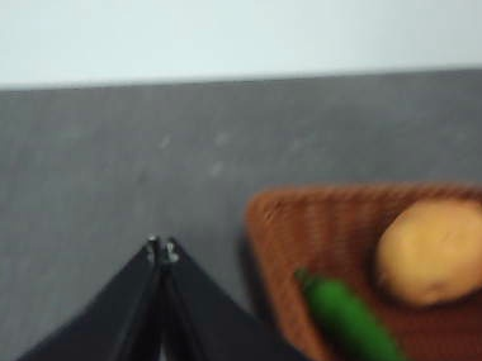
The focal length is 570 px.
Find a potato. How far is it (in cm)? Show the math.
Pixel: (440, 251)
Opposite edges: (439, 200), (439, 302)
Size in pixels = 302 - 200 = 102 px
Physical size ≈ 6.7 cm
Depth = focal length × physical size / size in pixels = 570 × 6.7 / 102 = 37.4 cm
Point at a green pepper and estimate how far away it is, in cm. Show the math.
Pixel: (339, 312)
Opposite edges: (329, 337), (366, 306)
Size in pixels = √((366 - 329)² + (337 - 306)²) = 48 px
Physical size ≈ 2.8 cm
Depth = focal length × physical size / size in pixels = 570 × 2.8 / 48 = 33.2 cm
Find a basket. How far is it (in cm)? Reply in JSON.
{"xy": [325, 229], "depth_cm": 42.7}
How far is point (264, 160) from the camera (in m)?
0.589
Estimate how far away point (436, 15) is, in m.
0.789
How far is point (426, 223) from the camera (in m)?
0.374
